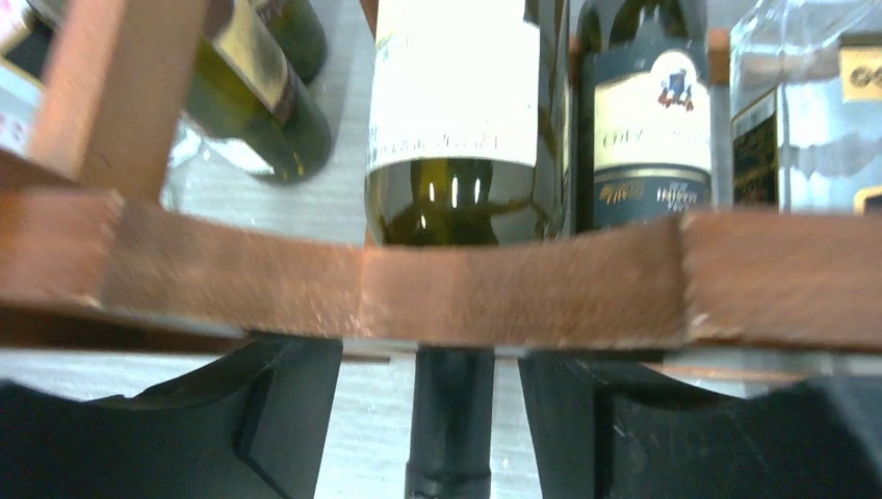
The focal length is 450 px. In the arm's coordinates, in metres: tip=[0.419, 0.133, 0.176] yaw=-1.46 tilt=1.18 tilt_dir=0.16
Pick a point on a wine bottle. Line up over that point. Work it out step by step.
Wine bottle: pixel (249, 104)
Spot straight below the gripper: (426, 309)
Gap right in the picture ≈ -0.109 m
Gap up in the picture ≈ 0.129 m
Picture right, in the arm's axes = (cos(yaw), sin(yaw)) = (cos(-1.46), sin(-1.46)) = (0.111, -0.994)
Picture up, in the arm's axes = (-sin(yaw), cos(yaw)) = (0.994, 0.111)
Move = gap right × picture right + gap up × picture up = -0.109 × (0.111, -0.994) + 0.129 × (0.994, 0.111) = (0.116, 0.123) m
Goal = tip + move = (0.419, 0.133) + (0.116, 0.123) = (0.535, 0.256) m
Distance to move = √(0.116² + 0.123²) = 0.169 m
Lined up to begin with (within 0.02 m)? 0.169 ≥ 0.02, so no
